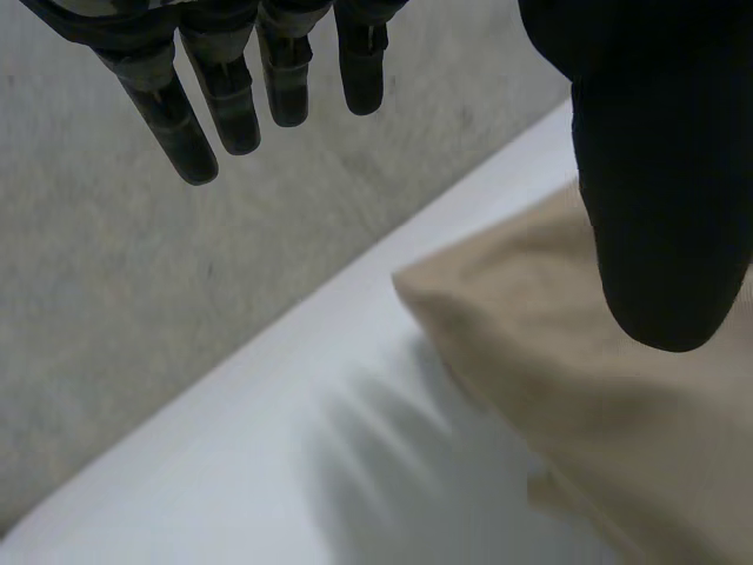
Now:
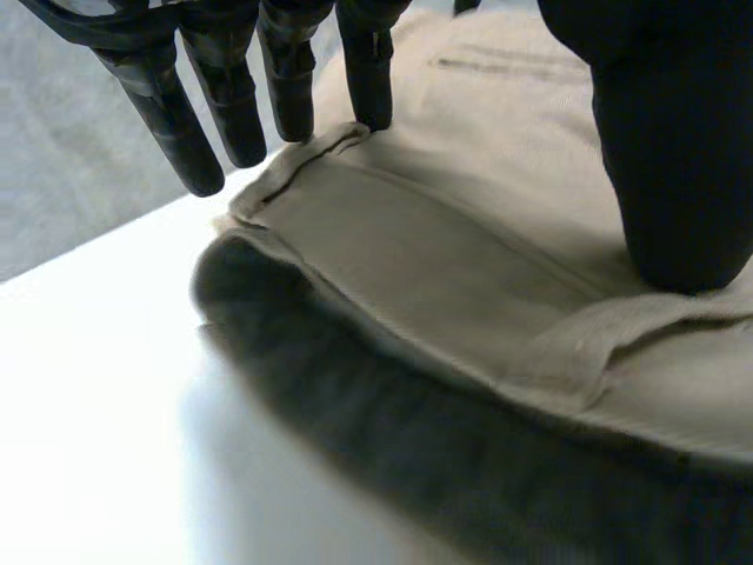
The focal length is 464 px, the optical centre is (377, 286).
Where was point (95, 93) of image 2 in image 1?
[367, 122]
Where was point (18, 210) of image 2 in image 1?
[325, 228]
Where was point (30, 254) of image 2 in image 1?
[335, 263]
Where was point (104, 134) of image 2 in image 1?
[376, 155]
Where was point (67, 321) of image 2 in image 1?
[393, 307]
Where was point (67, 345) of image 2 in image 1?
[403, 324]
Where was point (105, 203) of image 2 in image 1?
[381, 213]
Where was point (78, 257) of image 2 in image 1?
[371, 260]
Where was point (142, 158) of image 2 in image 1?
[404, 170]
